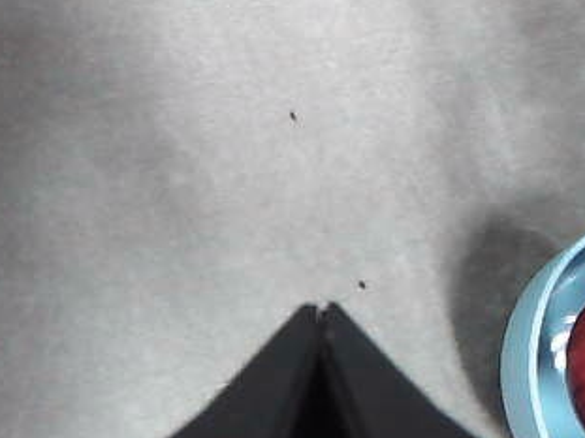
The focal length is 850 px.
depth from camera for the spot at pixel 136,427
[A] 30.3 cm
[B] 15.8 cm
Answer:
[A] 30.3 cm
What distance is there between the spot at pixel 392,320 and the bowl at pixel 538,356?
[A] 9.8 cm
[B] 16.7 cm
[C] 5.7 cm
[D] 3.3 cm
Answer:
[C] 5.7 cm
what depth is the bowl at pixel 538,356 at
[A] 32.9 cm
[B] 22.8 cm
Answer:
[A] 32.9 cm
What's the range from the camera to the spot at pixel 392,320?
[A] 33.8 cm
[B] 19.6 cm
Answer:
[A] 33.8 cm
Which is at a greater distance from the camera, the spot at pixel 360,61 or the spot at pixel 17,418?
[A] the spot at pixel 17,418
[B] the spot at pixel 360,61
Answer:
[B] the spot at pixel 360,61
